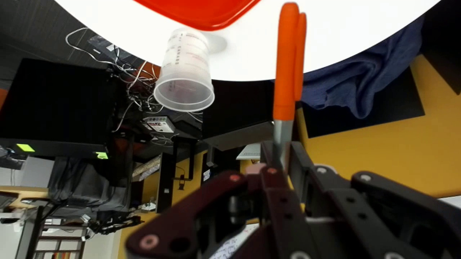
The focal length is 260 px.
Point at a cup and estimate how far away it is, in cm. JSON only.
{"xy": [185, 68], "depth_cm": 37.0}
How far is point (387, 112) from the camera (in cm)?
127.4
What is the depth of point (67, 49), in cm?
150.0
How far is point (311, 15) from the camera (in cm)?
40.5
